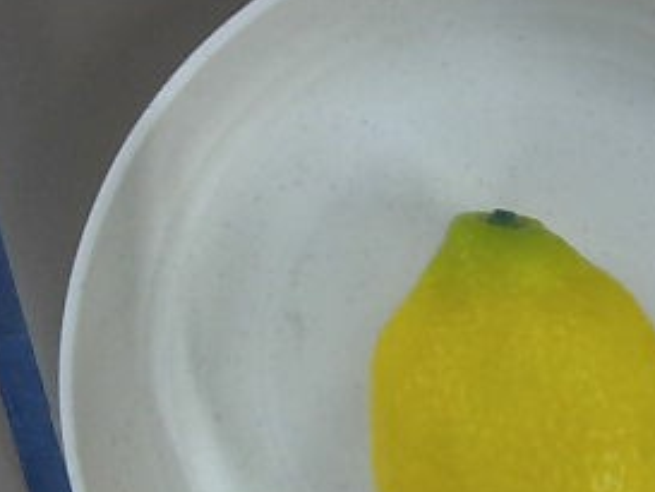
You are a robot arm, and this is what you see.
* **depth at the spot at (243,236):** 24.9 cm.
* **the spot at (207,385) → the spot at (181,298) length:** 2.1 cm.
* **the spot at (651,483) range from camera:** 19.5 cm.
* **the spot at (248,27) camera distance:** 22.1 cm.
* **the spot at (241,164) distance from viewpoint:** 24.5 cm.
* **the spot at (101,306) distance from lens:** 23.6 cm.
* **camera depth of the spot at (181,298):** 25.0 cm.
